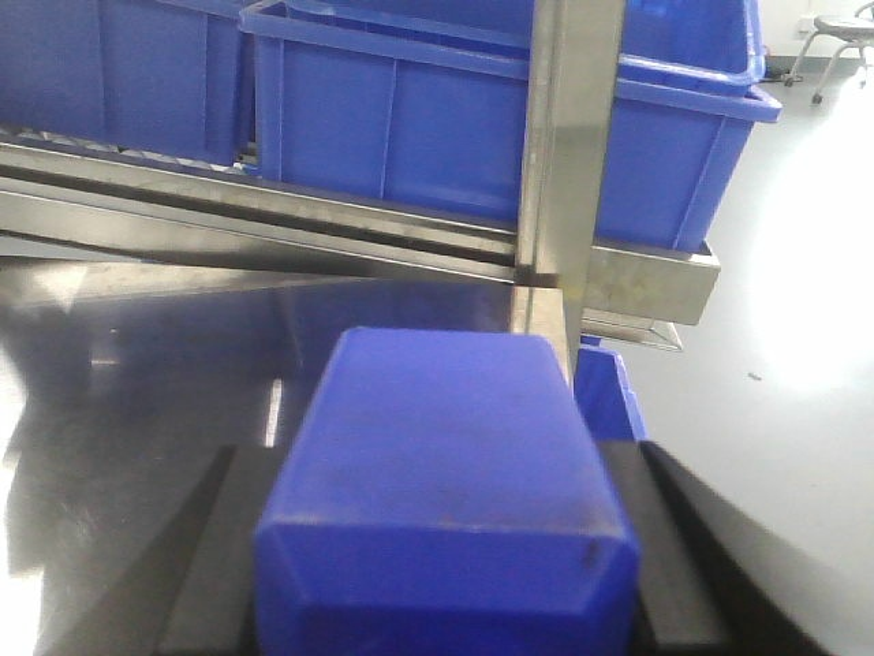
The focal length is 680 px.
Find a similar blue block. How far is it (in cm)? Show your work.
Position in the image: (444, 518)
Edges: (272, 492), (613, 492)
Apparent span = 613 - 272 = 341 px
Actual span ≈ 4.0 cm
Distance from the camera = focal length * actual span / apparent span = 680 * 4.0 / 341 = 8.0 cm
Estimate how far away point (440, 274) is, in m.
0.630
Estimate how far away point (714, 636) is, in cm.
9.0
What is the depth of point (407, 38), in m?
0.618
